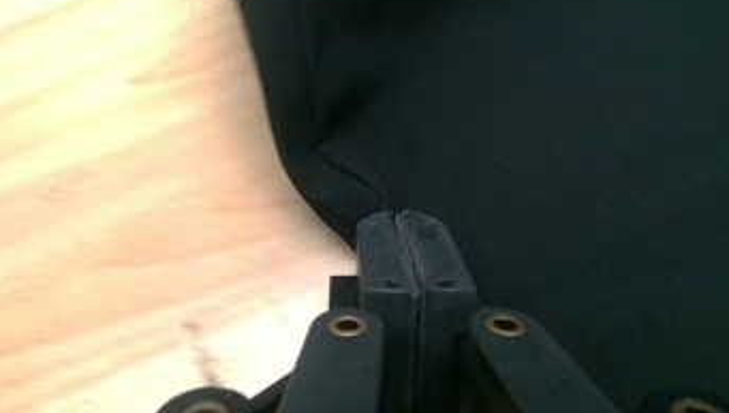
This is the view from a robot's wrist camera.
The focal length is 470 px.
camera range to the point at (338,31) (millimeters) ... 133
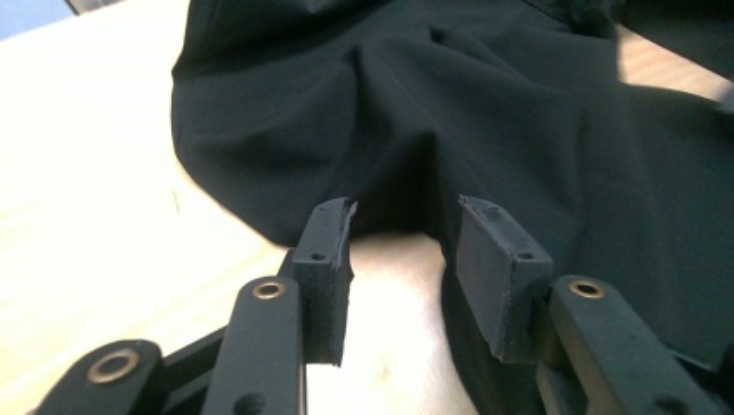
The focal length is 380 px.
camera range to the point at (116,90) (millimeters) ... 265
